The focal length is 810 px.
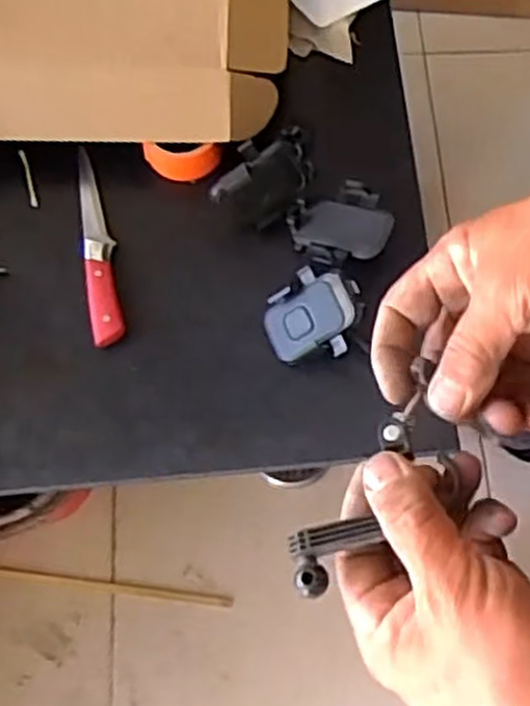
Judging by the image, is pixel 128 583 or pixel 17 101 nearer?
pixel 17 101

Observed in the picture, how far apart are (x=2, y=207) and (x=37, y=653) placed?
685 millimetres

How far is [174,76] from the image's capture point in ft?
2.855

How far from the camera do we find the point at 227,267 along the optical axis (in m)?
0.883

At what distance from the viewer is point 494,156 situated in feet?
4.977

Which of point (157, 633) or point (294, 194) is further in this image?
point (157, 633)

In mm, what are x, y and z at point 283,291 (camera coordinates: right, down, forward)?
(19, -65, 843)

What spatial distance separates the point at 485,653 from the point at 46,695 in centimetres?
105.5

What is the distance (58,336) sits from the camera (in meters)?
0.859

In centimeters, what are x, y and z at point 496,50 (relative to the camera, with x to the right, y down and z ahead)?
(45.1, -59.1, 152.7)

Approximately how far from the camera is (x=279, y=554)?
4.113ft

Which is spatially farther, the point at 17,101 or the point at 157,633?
the point at 157,633

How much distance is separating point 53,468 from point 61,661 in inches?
21.04

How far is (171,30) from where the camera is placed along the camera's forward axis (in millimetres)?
884

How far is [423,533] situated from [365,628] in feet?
0.186

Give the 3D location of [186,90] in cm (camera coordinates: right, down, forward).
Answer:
(-8.5, -28.5, 87.1)

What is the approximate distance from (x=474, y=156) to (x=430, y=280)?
1.214 meters

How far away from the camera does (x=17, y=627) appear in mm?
1243

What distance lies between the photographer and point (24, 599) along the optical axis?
49.28 inches

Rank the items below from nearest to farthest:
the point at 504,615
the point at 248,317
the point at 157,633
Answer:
the point at 504,615
the point at 248,317
the point at 157,633

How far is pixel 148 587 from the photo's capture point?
125.4cm

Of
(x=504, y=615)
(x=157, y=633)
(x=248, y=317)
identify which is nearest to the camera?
(x=504, y=615)

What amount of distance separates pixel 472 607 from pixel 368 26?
2.687 feet
